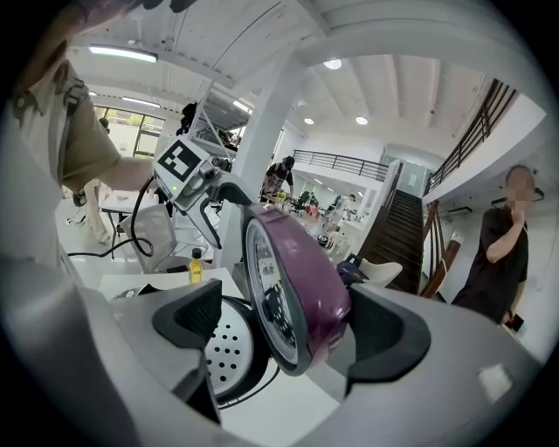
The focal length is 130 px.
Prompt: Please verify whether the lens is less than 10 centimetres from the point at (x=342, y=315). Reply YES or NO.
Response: YES

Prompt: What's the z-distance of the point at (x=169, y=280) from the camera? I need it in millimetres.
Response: The camera is 429 millimetres from the point at (x=169, y=280).

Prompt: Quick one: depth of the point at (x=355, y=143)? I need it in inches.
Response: About 202.0 inches.

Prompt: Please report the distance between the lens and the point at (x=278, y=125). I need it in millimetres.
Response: About 1045 millimetres.

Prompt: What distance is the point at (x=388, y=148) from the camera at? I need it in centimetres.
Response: I'd estimate 420.8 centimetres.

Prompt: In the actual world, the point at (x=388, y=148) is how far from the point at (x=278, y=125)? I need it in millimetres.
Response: Close to 5821 millimetres.

